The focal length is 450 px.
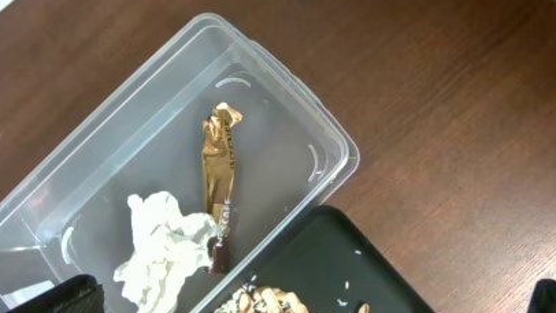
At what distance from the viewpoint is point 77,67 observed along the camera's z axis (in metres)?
0.531

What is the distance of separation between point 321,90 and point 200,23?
0.498ft

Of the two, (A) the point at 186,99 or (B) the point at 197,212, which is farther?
(A) the point at 186,99

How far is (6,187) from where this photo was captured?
1.728 feet

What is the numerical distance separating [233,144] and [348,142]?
155 millimetres

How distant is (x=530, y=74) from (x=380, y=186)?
0.666ft

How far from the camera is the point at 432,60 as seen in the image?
47.0cm

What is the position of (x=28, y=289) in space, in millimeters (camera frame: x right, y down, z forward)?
(-233, 124, 438)

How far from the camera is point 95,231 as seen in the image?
1.632 ft

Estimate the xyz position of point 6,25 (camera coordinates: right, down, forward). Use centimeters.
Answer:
(-32.6, -15.9, 55.1)

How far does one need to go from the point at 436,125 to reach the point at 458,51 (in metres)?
0.086

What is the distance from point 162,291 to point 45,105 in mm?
261

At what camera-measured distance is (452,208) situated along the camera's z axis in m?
0.451

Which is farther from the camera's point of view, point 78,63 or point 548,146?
point 78,63

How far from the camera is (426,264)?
17.66 inches

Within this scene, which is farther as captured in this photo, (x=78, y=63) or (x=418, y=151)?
(x=78, y=63)

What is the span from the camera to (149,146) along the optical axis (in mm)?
498

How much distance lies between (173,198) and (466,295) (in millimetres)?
309

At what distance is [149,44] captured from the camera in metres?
0.521

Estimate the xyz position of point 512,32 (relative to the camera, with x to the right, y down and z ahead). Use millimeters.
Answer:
(257, -136, 461)

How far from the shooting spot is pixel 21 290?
0.430m
